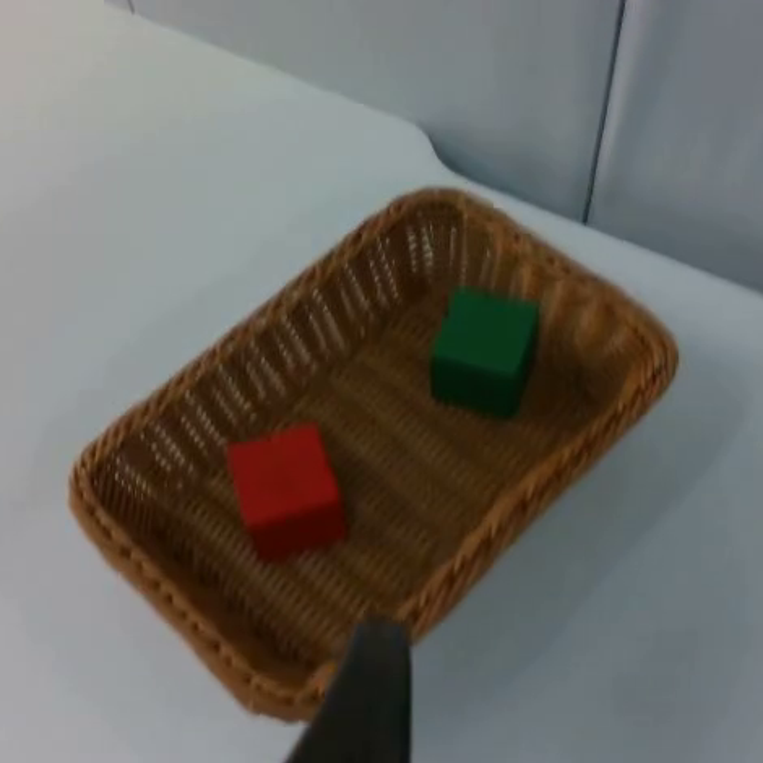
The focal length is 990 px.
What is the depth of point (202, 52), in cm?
76.0
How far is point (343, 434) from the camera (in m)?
0.566
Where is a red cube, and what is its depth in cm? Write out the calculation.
Location: (289, 499)
Edges: (271, 437), (303, 549)
Size in the image = sqrt((303 - 271)**2 + (549 - 437)**2) = 116 px
Actual size ~ 6.2 cm
Depth = focal length * actual size / size in the image = 990 * 6.2 / 116 = 52.9 cm
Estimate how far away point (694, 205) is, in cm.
61.8
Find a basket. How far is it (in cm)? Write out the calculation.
Location: (445, 486)
Edges: (169, 621), (562, 257)
Size in the image = sqrt((562 - 169)**2 + (621 - 257)**2) = 536 px
Actual size ~ 28.7 cm
Depth = focal length * actual size / size in the image = 990 * 28.7 / 536 = 53.0 cm
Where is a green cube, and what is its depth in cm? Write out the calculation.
Location: (484, 348)
Edges: (469, 408), (497, 296)
Size in the image = sqrt((497 - 469)**2 + (408 - 296)**2) = 115 px
Actual size ~ 6.5 cm
Depth = focal length * actual size / size in the image = 990 * 6.5 / 115 = 56.0 cm
